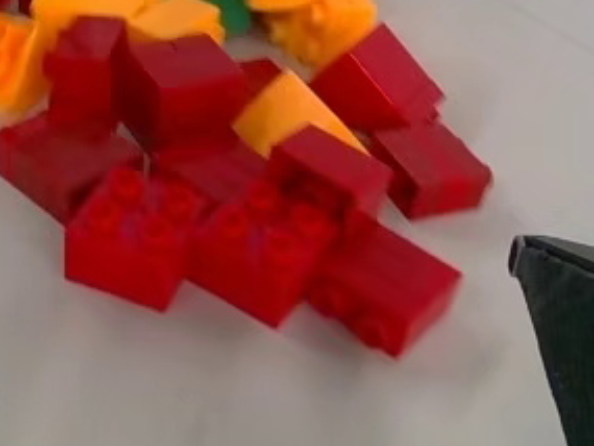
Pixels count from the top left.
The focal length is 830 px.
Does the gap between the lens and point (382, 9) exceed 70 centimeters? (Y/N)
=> N.
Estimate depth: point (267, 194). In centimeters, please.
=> Looks like 23.2 centimeters.
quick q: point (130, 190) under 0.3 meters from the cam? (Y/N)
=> Y.
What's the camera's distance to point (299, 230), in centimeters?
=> Around 22.6 centimeters.
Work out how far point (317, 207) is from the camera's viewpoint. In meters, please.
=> Estimated at 0.232 meters.
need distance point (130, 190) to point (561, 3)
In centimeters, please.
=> The distance is about 28.4 centimeters.
